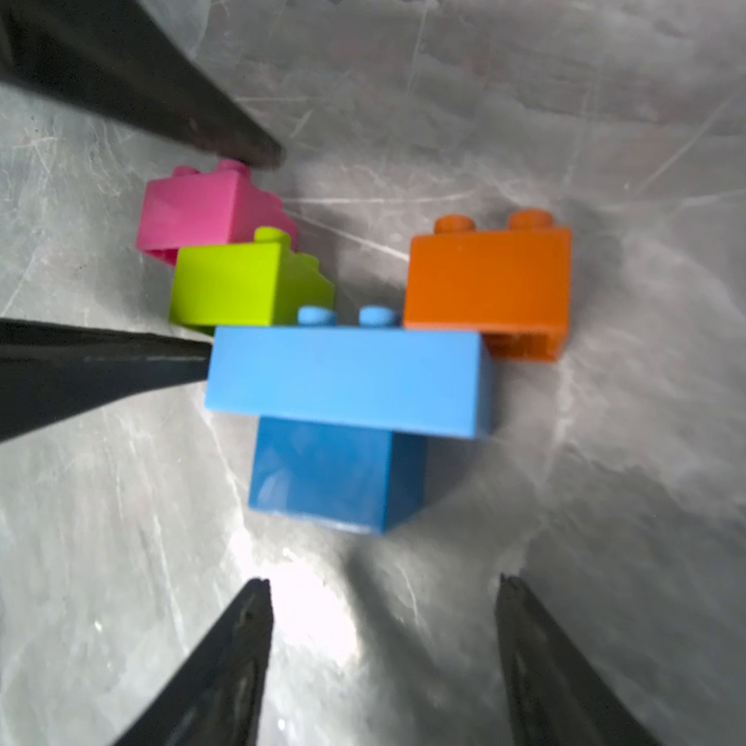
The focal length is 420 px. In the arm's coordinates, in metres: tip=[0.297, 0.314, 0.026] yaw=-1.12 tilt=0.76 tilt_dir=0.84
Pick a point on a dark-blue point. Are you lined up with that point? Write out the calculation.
Dark-blue point: pixel (331, 471)
Where the gripper would land if it went straight down: (391, 586)
Error right in the image ≈ -0.003 m
Error up in the image ≈ 0.027 m
Image right, in the arm's axes = (cos(yaw), sin(yaw)) = (cos(-1.12), sin(-1.12)) = (0.436, -0.900)
Image up, in the arm's axes = (-sin(yaw), cos(yaw)) = (0.900, 0.436)
Move = error right · image right + error up · image up = -0.003 · (0.436, -0.900) + 0.027 · (0.900, 0.436) = (0.023, 0.014) m
Target = tip + move = (0.297, 0.314) + (0.023, 0.014) = (0.320, 0.328) m
Length of the move = √(0.023² + 0.014²) = 0.027 m
Lined up (within 0.02 m)? 0.027 ≥ 0.02, so no
